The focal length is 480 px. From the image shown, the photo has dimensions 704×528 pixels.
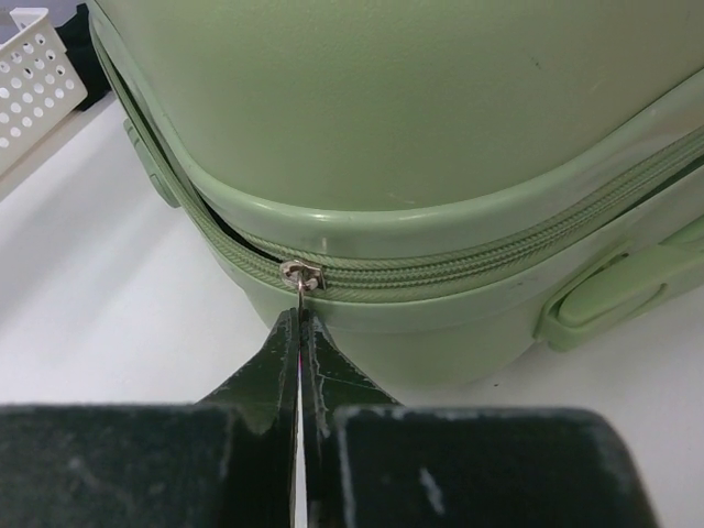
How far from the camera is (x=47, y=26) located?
40.6 cm

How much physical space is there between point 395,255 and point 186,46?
2.87 inches

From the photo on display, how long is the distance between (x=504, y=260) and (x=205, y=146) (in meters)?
0.089

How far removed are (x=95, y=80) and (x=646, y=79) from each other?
1.674 feet

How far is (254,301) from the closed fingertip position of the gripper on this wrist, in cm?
3.5

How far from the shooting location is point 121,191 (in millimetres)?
375

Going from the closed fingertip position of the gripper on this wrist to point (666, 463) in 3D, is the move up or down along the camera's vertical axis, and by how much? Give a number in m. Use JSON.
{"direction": "down", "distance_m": 0.066}

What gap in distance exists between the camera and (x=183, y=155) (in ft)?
0.482

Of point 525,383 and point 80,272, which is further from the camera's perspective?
point 80,272

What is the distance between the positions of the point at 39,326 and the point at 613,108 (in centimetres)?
33.4

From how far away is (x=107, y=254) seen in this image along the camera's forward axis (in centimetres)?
33.2

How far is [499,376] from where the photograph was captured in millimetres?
243

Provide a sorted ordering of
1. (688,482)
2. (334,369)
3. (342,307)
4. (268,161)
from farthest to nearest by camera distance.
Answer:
(688,482), (342,307), (268,161), (334,369)

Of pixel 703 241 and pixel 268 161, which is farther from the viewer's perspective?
pixel 703 241

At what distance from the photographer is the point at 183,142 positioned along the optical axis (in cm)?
14.3

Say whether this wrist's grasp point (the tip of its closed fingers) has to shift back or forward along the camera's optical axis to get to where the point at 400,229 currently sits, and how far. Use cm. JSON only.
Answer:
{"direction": "back", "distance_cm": 2.8}

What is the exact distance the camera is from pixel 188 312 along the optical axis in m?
0.289

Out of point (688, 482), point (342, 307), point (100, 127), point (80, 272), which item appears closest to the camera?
point (342, 307)

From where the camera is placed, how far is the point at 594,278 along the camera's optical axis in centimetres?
17.2

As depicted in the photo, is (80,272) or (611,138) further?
(80,272)

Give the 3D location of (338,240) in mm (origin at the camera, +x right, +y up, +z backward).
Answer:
(-4, 6, -126)

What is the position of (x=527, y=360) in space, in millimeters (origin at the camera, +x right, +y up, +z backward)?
(87, -48, -247)

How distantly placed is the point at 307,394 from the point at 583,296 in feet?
0.401

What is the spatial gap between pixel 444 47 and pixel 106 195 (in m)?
0.358

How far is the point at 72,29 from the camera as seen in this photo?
0.463m

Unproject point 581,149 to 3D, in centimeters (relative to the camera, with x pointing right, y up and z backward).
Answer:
(5.5, 2.8, -12.1)

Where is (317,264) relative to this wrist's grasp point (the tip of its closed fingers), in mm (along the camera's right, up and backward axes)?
(6, 17, 13)
